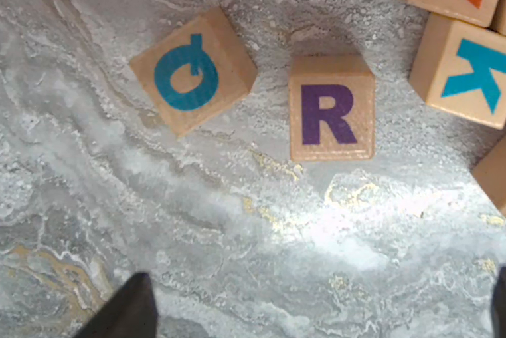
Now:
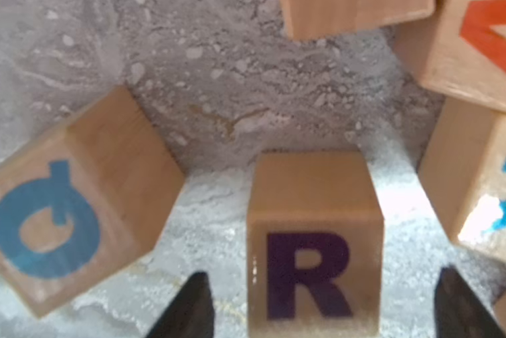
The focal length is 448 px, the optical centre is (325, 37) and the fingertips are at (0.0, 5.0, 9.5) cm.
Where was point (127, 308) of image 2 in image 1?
[215, 167]
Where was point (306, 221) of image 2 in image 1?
[326, 78]
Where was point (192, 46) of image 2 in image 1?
out of view
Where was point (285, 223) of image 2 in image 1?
[312, 79]
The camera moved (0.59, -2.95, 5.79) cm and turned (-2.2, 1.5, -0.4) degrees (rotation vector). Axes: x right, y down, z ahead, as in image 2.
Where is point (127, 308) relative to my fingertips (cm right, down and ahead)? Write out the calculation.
Match in image 1: (215, 167)
Lens distortion: small
With the camera's turn undone = (215, 167) rotated by (2.2, -1.5, 0.4) degrees = (203, 149)
Disparity in y = 149 − 308 = -159 px
Pixels from centre = 149 − 37 = 112 px
Depth = (focal length × move down − pixels from centre × move ahead) / disparity = (448 × (-2.95) − 112 × 5.79) / (-159) = (-1321.6 − 648.48) / (-159) = -1970.08 / (-159) = 12.4 cm
Right of the camera ≈ -5.5 cm
Down from the camera ≈ 7.0 cm
Offset = (right, down, depth) − fingertips = (-5.5, 7.0, 12.4) − (0.0, 5.0, 9.5) = (-5.5, 2.0, 2.9) cm
Would closing now pinch that exact spot? no
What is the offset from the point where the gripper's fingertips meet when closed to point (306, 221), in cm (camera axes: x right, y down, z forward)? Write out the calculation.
Match in image 1: (326, 78)
Lens distortion: small
With the camera's turn undone = (326, 78) rotated by (2.2, -1.5, 0.4) degrees = (314, 61)
Disparity in y = 61 − 221 = -160 px
Pixels from centre = 61 − 37 = 24 px
Depth = (focal length × move down − pixels from centre × move ahead) / disparity = (448 × (-2.95) − 24 × 5.79) / (-160) = (-1321.6 − 138.96) / (-160) = -1460.56 / (-160) = 9.1 cm
Right of the camera ≈ -0.4 cm
Down from the camera ≈ 3.5 cm
Offset = (right, down, depth) − fingertips = (-0.4, 3.5, 9.1) − (0.0, 5.0, 9.5) = (-0.4, -1.5, -0.4) cm
Would closing now pinch that exact spot? maybe
